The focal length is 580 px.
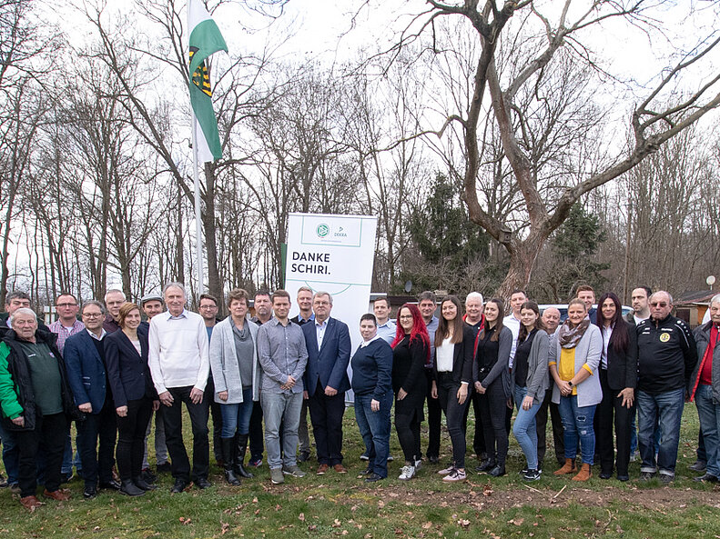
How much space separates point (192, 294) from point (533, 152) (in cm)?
2071

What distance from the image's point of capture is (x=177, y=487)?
5472mm

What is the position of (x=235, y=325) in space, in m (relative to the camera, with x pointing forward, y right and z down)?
(5.88, -1.27, 0.57)

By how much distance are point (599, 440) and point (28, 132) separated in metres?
25.7

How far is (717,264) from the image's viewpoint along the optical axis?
3382cm

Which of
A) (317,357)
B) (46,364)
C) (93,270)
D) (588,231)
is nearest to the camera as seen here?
(46,364)

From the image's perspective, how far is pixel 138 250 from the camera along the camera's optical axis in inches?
1228

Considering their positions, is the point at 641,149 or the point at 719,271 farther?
the point at 719,271

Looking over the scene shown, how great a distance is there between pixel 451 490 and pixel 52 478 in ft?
12.0

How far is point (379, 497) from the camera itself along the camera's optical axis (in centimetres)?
525

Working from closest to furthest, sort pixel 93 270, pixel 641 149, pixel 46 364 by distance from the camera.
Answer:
pixel 46 364, pixel 641 149, pixel 93 270

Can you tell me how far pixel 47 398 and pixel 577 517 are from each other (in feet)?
15.1

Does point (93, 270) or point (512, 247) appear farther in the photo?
point (93, 270)

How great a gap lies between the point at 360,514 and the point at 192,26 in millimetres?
7934

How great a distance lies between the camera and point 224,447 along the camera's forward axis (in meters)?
5.79

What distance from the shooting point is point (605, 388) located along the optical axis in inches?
226

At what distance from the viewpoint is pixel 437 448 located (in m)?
6.54

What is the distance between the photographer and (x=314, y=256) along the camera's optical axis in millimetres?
8319

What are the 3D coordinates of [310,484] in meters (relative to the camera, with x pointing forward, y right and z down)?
(5.67, -0.48, 2.12)

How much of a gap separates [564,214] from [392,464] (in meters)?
6.49

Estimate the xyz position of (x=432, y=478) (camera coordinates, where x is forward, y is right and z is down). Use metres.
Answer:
(5.82, 0.74, 2.11)

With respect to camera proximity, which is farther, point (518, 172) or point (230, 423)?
point (518, 172)

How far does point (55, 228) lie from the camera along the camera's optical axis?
103 ft
